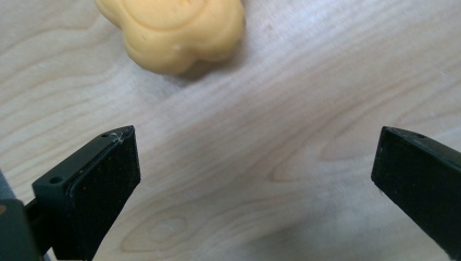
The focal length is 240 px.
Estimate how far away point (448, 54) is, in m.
0.11
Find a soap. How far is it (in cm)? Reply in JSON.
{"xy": [174, 33], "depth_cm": 8.9}
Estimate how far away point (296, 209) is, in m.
0.13
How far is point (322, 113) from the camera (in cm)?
12.0
